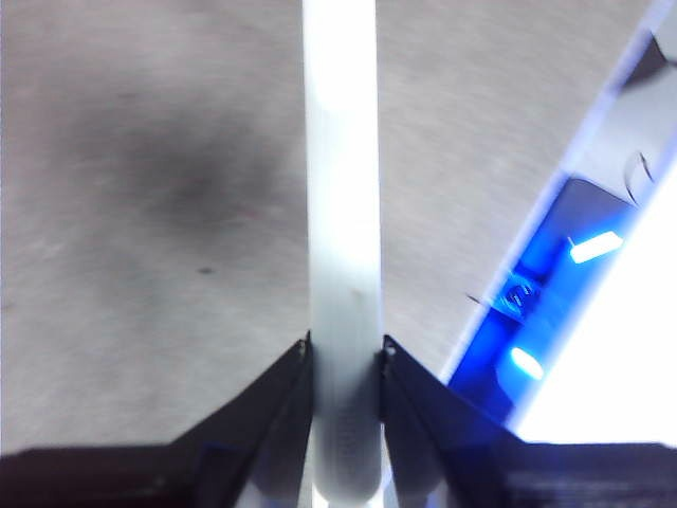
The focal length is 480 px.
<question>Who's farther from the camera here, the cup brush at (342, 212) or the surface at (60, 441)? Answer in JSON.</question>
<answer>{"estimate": "surface at (60, 441)"}</answer>
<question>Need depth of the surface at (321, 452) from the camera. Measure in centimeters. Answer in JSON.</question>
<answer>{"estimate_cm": 11.5}</answer>
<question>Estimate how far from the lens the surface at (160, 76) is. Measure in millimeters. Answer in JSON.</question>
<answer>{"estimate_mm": 295}</answer>
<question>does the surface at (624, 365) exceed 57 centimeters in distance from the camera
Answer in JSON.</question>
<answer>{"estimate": false}</answer>
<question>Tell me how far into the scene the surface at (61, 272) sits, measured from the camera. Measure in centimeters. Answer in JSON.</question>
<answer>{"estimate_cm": 29.2}</answer>
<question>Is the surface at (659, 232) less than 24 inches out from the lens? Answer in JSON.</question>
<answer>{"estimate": true}</answer>
